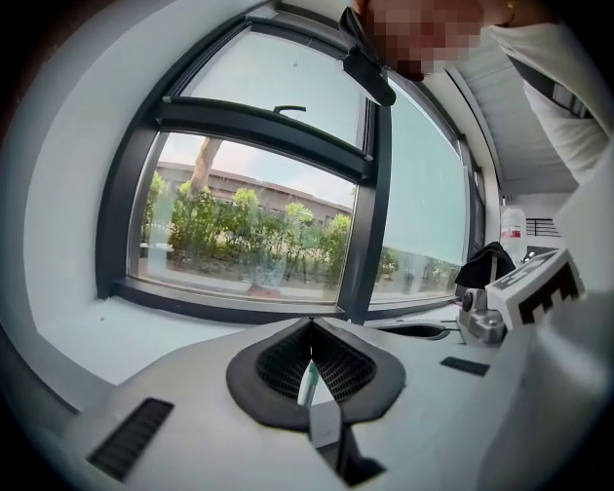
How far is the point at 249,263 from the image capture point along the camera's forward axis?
1.670ft

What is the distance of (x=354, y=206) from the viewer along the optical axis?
61.0cm

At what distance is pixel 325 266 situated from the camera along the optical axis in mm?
604

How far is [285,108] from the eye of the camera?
428mm

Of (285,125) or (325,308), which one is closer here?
(285,125)

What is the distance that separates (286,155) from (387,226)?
56.9cm

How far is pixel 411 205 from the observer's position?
28.93 inches

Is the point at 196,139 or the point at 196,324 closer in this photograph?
the point at 196,324

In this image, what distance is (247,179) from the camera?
18.81 inches

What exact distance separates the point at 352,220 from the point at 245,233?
433 millimetres

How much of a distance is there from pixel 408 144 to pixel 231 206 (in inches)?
41.65

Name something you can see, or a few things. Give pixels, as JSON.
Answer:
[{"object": "handle", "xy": [289, 107]}]

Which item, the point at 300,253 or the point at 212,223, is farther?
the point at 300,253

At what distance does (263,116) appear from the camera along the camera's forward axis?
0.384 m

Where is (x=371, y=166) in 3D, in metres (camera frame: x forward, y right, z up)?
(0.531, 0.267, 0.329)

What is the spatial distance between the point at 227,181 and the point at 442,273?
5.339 ft

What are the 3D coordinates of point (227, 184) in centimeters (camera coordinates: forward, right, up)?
(45.8, -28.0, 21.4)

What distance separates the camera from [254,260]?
0.514 meters
